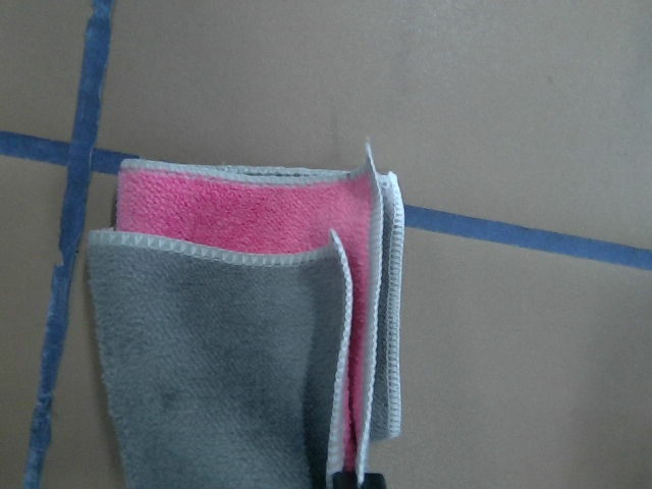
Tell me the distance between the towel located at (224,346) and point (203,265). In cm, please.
About 3.7 cm apart.

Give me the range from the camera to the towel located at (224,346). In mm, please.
Depth: 207 mm.

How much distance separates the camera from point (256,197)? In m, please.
Somewhere near 0.206 m.

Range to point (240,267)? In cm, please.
20.6 cm from the camera.

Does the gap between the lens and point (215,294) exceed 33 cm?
No.

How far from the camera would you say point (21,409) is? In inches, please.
Roughly 8.2 in.

